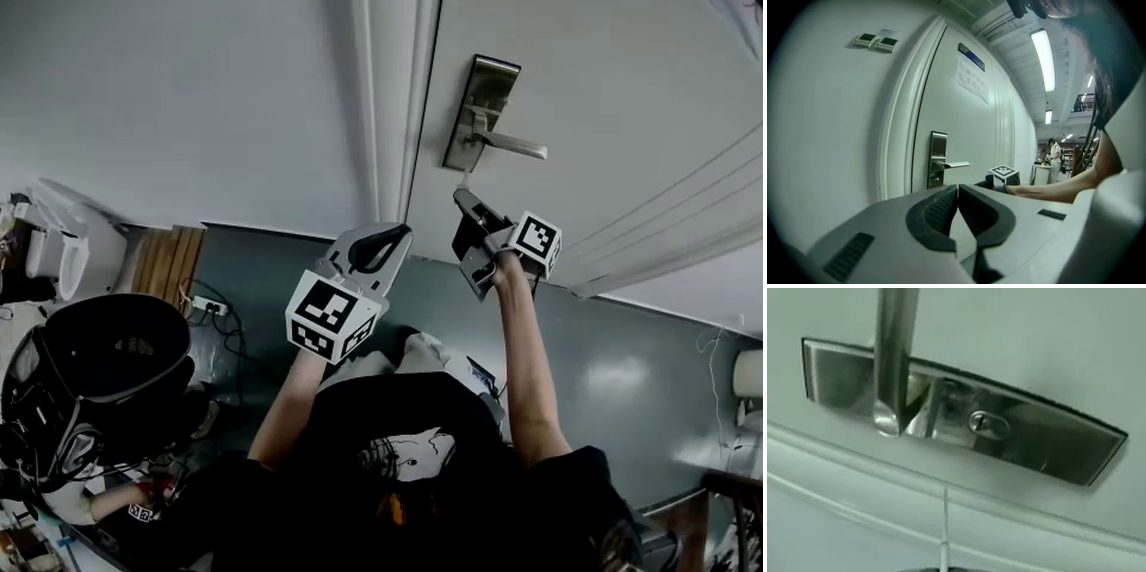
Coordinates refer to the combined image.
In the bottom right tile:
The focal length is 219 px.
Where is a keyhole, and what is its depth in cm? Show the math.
Position in the image: (981, 423)
Edges: (969, 419), (1008, 432)
Size in the image = √((1008 - 969)² + (432 - 419)²) = 41 px
Physical size ≈ 3.8 cm
Depth = focal length × physical size / size in the image = 219 × 3.8 / 41 = 20.3 cm
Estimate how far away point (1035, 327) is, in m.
0.147
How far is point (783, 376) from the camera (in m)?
0.218
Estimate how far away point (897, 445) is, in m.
0.244
